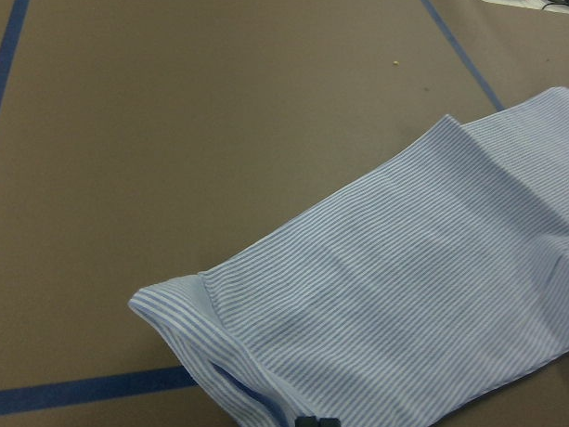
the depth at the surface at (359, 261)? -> 0.257 m.
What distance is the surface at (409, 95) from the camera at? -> 0.376 m.
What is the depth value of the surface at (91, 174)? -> 0.254 m.
